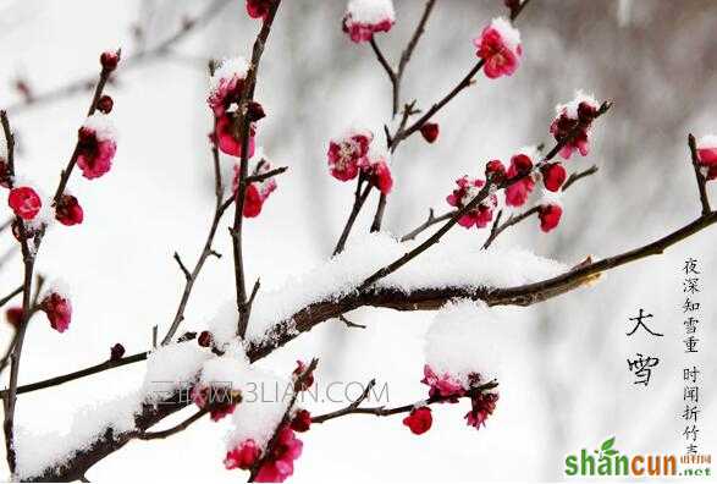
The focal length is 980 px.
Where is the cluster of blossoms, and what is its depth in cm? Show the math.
Location: (86, 159)
Endpoints: (17, 235), (117, 54)
Span in the image = sqrt((117 - 17)**2 + (235 - 54)**2) = 207 px
True span ~ 10.2 cm
Distance = focal length * true span / span in the image = 980 * 10.2 / 207 = 48.3 cm
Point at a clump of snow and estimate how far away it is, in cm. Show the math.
Location: (407, 278)
Endpoints: (209, 324), (563, 265)
Span in the image = sqrt((563 - 209)**2 + (324 - 265)**2) = 359 px
True span ~ 18.2 cm
Distance = focal length * true span / span in the image = 980 * 18.2 / 359 = 49.7 cm
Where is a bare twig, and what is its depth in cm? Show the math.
Location: (205, 251)
Endpoints: (166, 344), (215, 146)
Span in the image = sqrt((215 - 166)**2 + (344 - 146)**2) = 204 px
True span ~ 10.4 cm
Distance = focal length * true span / span in the image = 980 * 10.4 / 204 = 50.0 cm
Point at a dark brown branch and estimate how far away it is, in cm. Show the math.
Location: (469, 208)
Endpoints: (359, 289), (608, 105)
Span in the image = sqrt((608 - 359)**2 + (289 - 105)**2) = 310 px
True span ~ 14.8 cm
Distance = focal length * true span / span in the image = 980 * 14.8 / 310 = 46.8 cm
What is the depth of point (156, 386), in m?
0.474
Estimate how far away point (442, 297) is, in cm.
48.1
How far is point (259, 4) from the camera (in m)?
0.486
